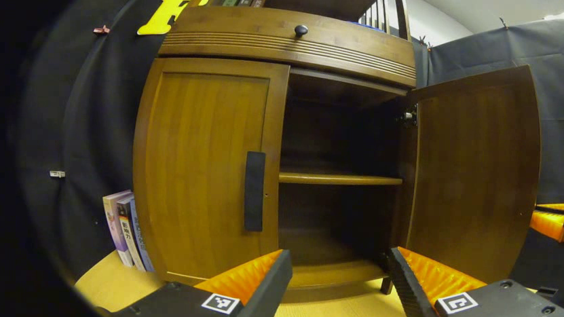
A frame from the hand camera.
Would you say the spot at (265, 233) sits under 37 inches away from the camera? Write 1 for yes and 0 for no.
1
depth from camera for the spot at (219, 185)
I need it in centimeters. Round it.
38 centimeters.
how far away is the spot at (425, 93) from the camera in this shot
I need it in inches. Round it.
14 inches.
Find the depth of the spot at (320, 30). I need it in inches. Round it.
15 inches.
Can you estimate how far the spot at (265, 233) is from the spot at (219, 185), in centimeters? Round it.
13 centimeters.
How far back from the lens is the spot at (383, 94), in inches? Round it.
17 inches.
